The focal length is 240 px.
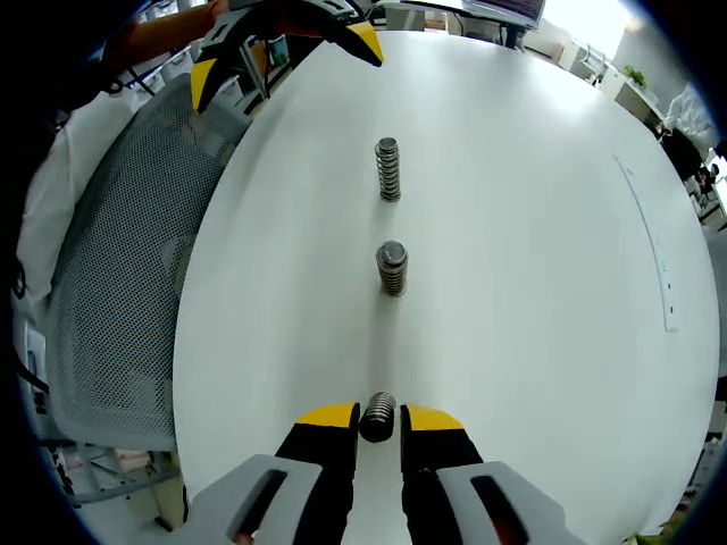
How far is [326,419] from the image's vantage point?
84 mm

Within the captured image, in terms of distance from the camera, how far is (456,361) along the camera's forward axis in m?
0.152

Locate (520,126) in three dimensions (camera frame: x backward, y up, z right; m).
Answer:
(-0.206, 0.202, 0.182)

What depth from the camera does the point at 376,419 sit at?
94 millimetres

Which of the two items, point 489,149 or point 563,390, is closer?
point 563,390

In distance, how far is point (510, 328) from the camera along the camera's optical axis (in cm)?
15.3

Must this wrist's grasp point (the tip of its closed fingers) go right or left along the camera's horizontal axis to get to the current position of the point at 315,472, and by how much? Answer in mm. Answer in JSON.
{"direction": "left", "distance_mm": 20}

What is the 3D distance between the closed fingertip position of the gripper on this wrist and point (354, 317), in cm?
6.1

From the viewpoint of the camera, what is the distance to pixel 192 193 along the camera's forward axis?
21.4 cm

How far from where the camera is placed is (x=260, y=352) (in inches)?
6.45

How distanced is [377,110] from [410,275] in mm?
205

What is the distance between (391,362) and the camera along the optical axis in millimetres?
155

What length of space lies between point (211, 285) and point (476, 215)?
237 mm

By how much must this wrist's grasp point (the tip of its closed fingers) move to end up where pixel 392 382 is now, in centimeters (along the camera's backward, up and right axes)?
(-2.7, 0.0, 0.8)

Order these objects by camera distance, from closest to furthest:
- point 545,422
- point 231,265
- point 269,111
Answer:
1. point 545,422
2. point 231,265
3. point 269,111

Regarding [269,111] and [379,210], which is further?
[269,111]

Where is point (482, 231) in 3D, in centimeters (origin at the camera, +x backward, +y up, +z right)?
(-17.4, 4.7, 8.6)

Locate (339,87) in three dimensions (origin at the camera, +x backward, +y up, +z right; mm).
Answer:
(-246, 282, -49)

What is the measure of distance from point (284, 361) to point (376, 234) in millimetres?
117

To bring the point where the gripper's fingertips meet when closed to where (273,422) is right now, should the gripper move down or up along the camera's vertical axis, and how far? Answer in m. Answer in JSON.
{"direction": "down", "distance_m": 0.038}

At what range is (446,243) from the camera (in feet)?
0.569

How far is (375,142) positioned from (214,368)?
0.839ft

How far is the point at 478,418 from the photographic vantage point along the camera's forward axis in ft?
0.458

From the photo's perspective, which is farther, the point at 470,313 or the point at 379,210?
the point at 379,210

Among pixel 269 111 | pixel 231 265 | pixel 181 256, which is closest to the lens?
pixel 231 265

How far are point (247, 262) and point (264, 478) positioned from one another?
17.6cm

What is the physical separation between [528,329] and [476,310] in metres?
0.046
